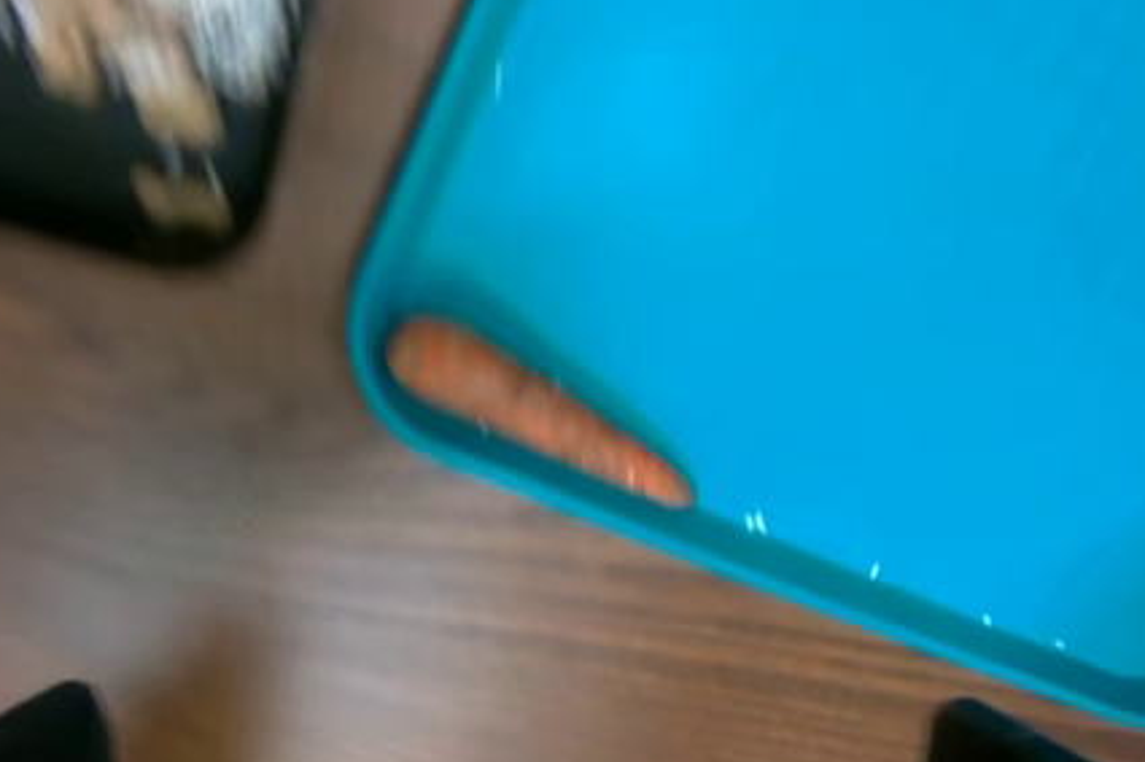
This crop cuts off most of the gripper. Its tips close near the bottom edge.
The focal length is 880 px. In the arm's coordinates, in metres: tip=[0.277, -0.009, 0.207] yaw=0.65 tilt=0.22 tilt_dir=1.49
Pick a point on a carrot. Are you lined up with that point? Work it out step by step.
Carrot: at (448, 364)
Where the gripper would land: (429, 356)
Gap right in the picture ≈ 0.005 m
Gap up in the picture ≈ -0.003 m
Picture right, in the arm's axes = (cos(yaw), sin(yaw)) = (cos(0.65), sin(0.65)) = (0.796, 0.605)
Picture up, in the arm's axes = (-sin(yaw), cos(yaw)) = (-0.605, 0.796)
Move = gap right × picture right + gap up × picture up = 0.005 × (0.796, 0.605) + (-0.003) × (-0.605, 0.796) = (0.006, 0.001) m
New position = tip + move = (0.277, -0.009) + (0.006, 0.001) = (0.283, -0.008) m
Length of the move = √(0.006² + 0.001²) = 0.006 m
Lined up (within 0.02 m)? 0.006 < 0.02, so yes
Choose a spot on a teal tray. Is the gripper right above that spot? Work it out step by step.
Teal tray: at (903, 203)
Where the gripper would land: (429, 356)
Gap right in the picture ≈ 0.167 m
Gap up in the picture ≈ 0.045 m
Picture right, in the arm's axes = (cos(yaw), sin(yaw)) = (cos(0.65), sin(0.65)) = (0.796, 0.605)
Picture up, in the arm's axes = (-sin(yaw), cos(yaw)) = (-0.605, 0.796)
Move = gap right × picture right + gap up × picture up = 0.167 × (0.796, 0.605) + 0.045 × (-0.605, 0.796) = (0.106, 0.137) m
New position = tip + move = (0.277, -0.009) + (0.106, 0.137) = (0.383, 0.128) m
Length of the move = √(0.106² + 0.137²) = 0.173 m
Lined up (within 0.02 m)? 0.173 ≥ 0.02, so no
